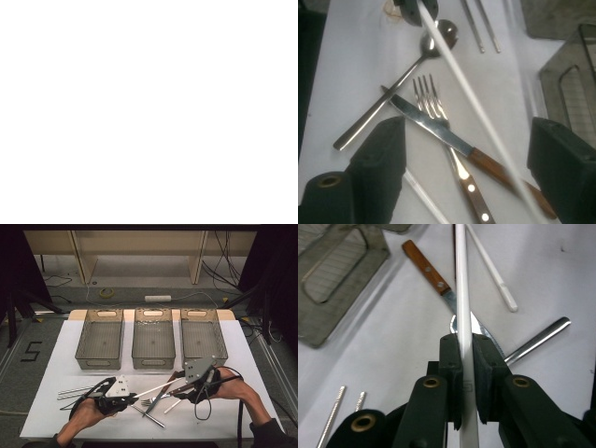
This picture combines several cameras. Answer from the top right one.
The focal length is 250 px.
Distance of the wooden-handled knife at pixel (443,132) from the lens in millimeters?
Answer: 236 mm.
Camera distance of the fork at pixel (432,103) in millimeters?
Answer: 253 mm, roughly.
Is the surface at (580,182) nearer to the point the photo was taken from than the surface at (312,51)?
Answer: Yes
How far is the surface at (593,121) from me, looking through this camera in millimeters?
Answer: Close to 208 mm.
